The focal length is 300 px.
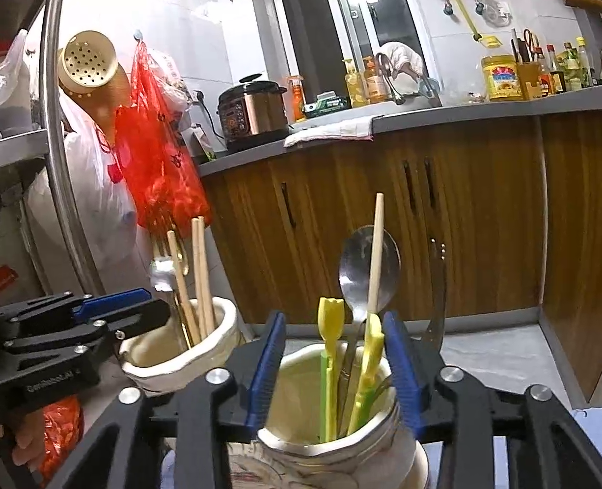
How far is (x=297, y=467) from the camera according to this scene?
0.374ft

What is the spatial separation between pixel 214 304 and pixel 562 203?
0.849 m

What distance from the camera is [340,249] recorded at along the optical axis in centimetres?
101.0

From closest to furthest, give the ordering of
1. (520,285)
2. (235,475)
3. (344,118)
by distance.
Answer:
1. (235,475)
2. (520,285)
3. (344,118)

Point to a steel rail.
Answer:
(53,120)

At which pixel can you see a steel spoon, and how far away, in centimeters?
[363, 267], 16.5 centimeters

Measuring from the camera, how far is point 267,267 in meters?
1.145

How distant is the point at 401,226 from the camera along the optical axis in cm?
90.6

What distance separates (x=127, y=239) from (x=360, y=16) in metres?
1.546

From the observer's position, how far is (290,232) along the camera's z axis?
105.6 cm

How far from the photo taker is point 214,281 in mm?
1171

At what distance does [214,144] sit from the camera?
1.201m

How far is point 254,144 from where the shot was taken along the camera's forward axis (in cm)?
108.5

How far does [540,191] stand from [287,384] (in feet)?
3.058

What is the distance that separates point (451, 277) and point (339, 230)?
407 millimetres

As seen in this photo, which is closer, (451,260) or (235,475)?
(235,475)

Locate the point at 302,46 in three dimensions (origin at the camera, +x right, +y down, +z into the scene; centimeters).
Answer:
(-1.7, -111.2, 143.8)

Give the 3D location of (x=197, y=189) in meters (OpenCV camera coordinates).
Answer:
(-0.330, -0.172, 0.911)

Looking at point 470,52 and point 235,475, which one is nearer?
point 235,475

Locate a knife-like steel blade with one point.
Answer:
[436, 297]
